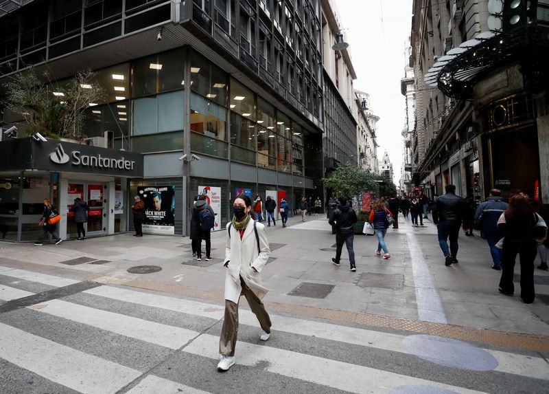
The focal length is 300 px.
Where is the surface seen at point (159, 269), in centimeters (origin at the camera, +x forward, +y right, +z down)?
(768, -295, 185)

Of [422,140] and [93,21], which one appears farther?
[422,140]

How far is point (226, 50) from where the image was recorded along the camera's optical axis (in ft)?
48.3

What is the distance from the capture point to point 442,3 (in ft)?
70.0

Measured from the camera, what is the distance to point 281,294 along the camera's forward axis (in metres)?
5.69

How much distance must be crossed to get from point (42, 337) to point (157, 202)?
423 inches

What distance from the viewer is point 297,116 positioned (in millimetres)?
26312

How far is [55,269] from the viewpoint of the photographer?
7.53m

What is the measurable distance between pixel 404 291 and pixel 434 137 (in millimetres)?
29374

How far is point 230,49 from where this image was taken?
15695mm

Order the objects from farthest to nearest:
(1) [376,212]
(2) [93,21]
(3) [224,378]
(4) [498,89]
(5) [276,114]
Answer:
(5) [276,114] > (2) [93,21] > (4) [498,89] > (1) [376,212] > (3) [224,378]

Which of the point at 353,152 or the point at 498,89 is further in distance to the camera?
the point at 353,152

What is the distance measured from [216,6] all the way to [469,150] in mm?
14888

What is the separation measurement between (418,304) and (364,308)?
93 centimetres

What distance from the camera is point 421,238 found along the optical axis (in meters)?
12.6

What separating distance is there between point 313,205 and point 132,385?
29.8 m

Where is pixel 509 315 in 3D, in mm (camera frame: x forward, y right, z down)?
(4395, 3452, 1743)

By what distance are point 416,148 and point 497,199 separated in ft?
193

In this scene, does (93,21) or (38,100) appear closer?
(38,100)

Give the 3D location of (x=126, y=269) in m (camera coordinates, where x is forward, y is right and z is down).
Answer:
(7.58, -3.75, 1.84)

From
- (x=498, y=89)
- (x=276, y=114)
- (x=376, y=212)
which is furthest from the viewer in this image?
(x=276, y=114)

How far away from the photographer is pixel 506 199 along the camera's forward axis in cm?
1262

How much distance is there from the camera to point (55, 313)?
15.2 feet
